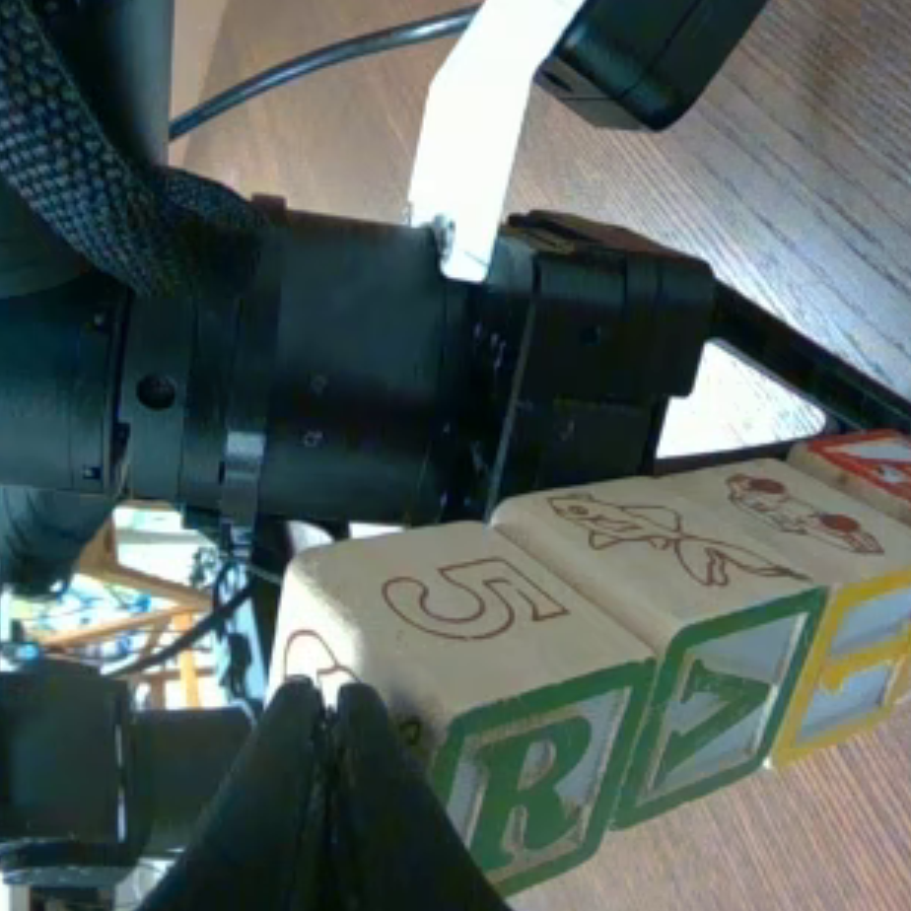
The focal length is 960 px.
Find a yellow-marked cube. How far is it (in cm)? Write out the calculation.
Position in the image: (829, 539)
Edge pixels: (785, 466), (883, 717)
Size in pixels = sqrt((883 - 785)^2 + (717 - 466)^2) = 269 px
Real size: about 3.8 cm
Distance = focal length * real size / size in pixels = 960 * 3.8 / 269 = 13.6 cm
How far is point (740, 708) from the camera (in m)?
0.12
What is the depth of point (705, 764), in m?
0.12
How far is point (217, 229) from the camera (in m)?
0.16
